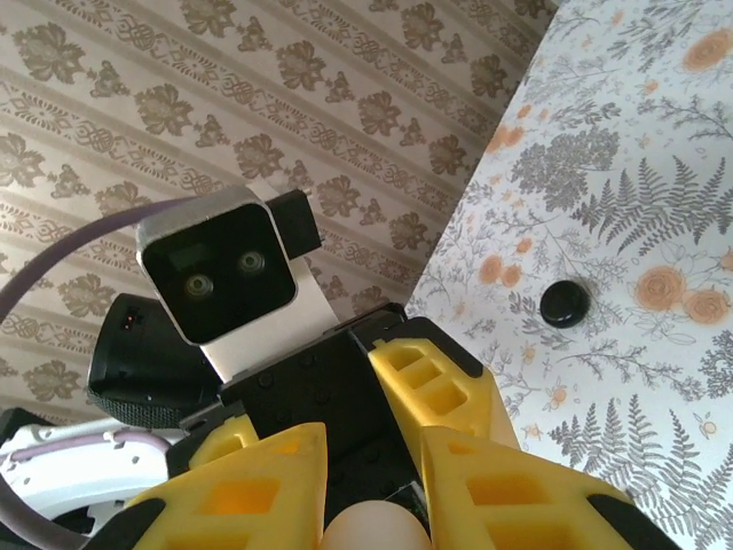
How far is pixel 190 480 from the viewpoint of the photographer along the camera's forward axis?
68 millimetres

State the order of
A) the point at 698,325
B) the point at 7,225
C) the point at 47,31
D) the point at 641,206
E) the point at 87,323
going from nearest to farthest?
the point at 698,325 < the point at 641,206 < the point at 47,31 < the point at 7,225 < the point at 87,323

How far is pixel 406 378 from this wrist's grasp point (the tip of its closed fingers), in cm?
4.1

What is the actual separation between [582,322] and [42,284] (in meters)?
0.680

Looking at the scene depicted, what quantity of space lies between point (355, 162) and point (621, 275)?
1.390 ft

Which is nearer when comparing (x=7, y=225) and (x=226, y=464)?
(x=226, y=464)

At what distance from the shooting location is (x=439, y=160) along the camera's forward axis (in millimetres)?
744

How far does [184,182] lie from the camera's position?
0.629 meters

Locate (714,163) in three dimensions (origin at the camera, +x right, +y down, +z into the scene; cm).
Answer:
(29.3, -9.5, 37.6)

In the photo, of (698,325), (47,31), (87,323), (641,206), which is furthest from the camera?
(87,323)

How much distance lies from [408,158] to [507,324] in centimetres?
33.9

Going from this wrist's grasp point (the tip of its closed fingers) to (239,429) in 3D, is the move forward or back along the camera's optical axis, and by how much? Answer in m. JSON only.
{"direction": "forward", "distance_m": 0.040}

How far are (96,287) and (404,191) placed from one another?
0.486 m

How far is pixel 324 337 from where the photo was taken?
0.559 ft

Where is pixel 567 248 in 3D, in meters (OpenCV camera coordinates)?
(0.212, -0.029, 0.478)

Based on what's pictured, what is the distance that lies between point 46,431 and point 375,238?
51.4 centimetres

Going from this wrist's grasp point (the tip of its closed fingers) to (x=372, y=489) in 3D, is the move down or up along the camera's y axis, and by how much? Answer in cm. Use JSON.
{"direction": "down", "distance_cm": 4.5}

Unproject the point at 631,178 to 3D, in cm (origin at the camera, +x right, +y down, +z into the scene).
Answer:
(26.0, -9.6, 44.1)

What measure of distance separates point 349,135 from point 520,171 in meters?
0.260

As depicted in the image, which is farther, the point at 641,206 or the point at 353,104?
the point at 353,104

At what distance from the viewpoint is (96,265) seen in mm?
623

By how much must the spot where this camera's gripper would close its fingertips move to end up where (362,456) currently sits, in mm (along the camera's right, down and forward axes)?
(-4, 33, 75)

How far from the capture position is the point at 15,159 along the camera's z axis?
0.556 m

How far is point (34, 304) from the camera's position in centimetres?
61.3

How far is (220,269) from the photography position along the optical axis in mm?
144

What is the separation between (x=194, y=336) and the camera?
14.9 cm

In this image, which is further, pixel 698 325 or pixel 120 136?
pixel 120 136
